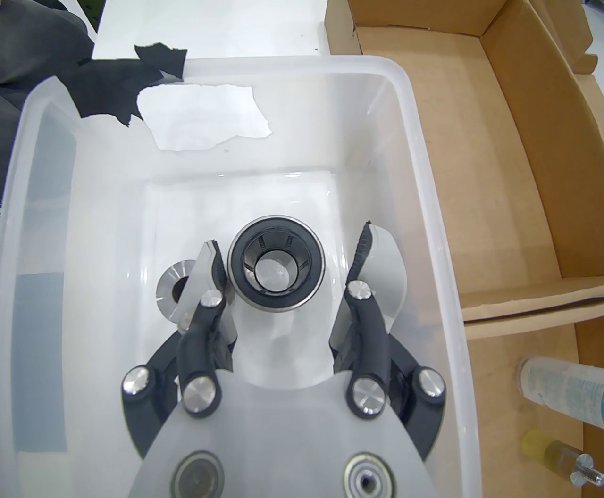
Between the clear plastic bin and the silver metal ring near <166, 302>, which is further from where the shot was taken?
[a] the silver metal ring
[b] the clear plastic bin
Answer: [b]
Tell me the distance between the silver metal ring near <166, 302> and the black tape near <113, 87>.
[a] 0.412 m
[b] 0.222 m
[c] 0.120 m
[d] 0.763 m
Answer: [c]
